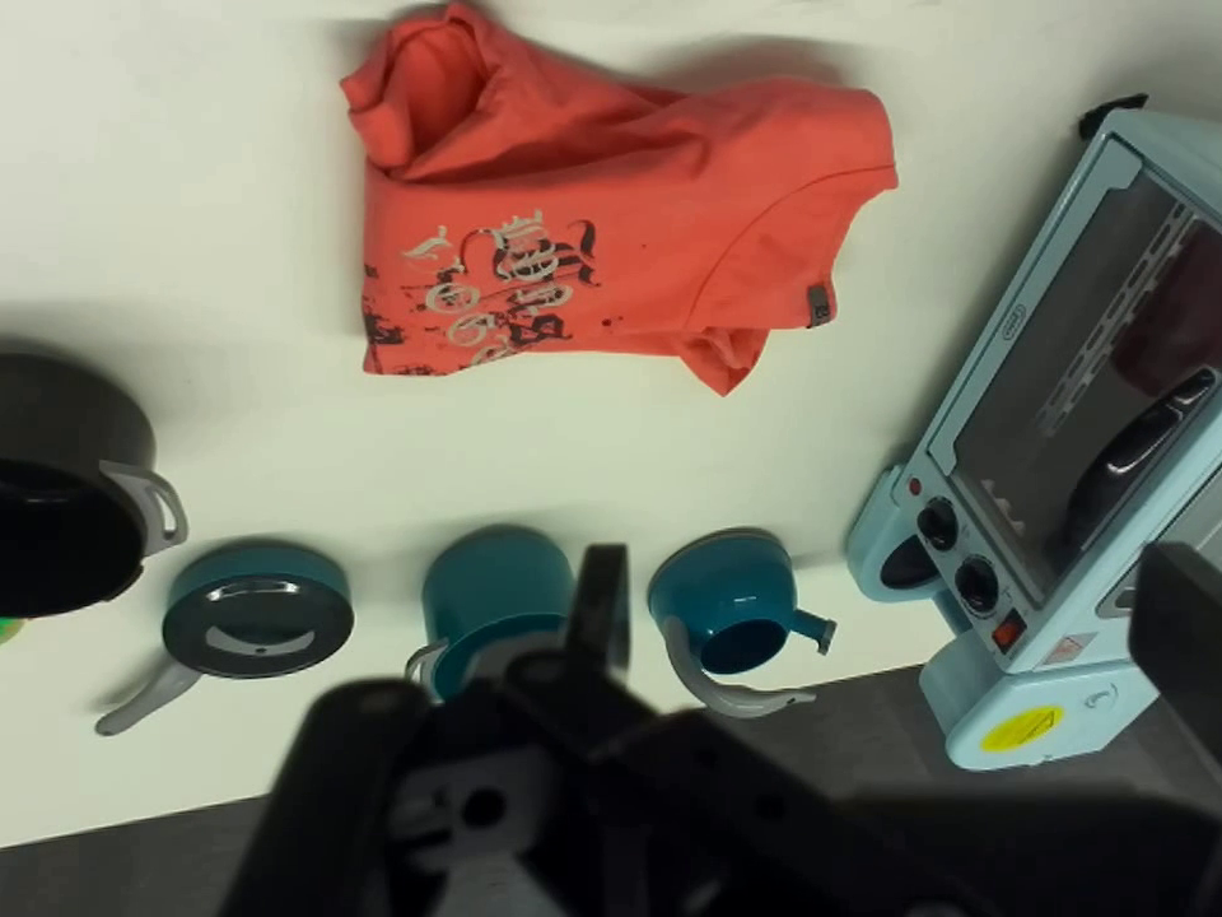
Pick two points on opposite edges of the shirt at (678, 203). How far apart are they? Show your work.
Actual size ~ 25.3 cm
Edges: (366, 184), (856, 214)
Size in pixels = sqrt((856 - 366)**2 + (214 - 184)**2) = 491 px
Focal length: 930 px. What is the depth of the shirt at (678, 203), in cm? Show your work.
Depth = focal length * actual size / size in pixels = 930 * 25.3 / 491 = 47.9 cm
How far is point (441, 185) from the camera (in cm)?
41.1
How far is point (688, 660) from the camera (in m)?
0.715
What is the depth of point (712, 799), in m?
0.086
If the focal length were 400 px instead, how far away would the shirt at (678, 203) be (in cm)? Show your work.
Depth = focal length * actual size / size in pixels = 400 * 25.3 / 491 = 20.6 cm
